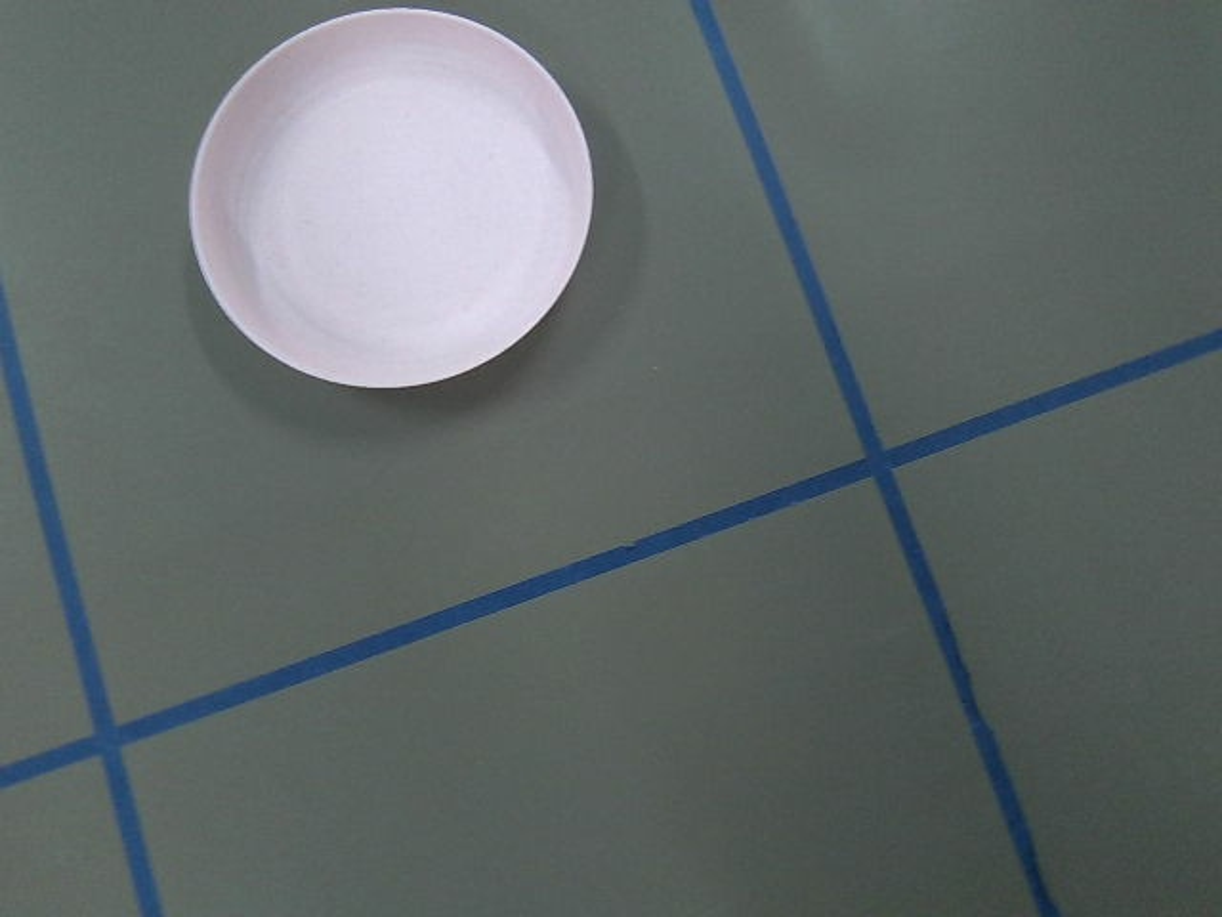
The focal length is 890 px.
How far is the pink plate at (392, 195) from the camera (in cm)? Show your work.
Physical size: about 20.1 cm
Edges: (189, 197), (592, 197)
Size in the image = 592 - 189 = 403 px
Distance from the camera = focal length * physical size / size in the image = 890 * 20.1 / 403 = 44.4 cm
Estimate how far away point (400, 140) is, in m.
0.469
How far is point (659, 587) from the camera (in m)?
0.447
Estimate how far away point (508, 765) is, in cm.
43.4
